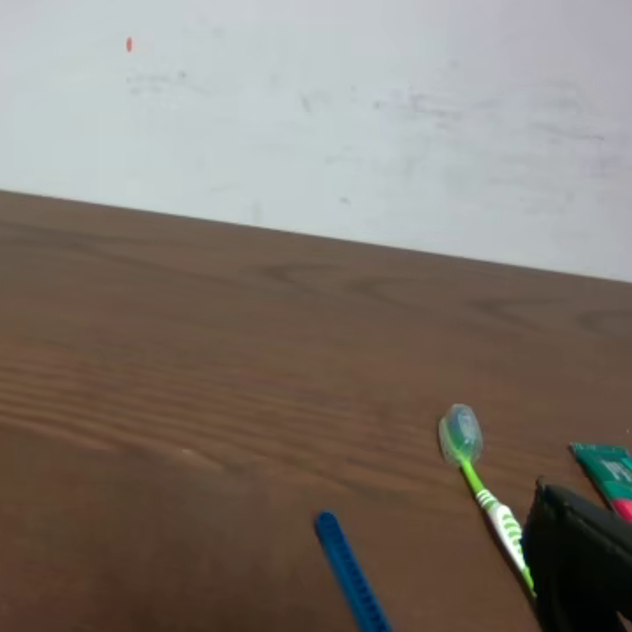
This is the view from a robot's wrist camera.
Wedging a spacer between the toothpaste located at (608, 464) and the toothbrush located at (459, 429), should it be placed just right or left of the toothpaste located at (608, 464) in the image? left
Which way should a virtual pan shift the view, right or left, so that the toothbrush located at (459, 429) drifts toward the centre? right
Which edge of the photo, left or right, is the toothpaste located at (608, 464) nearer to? right
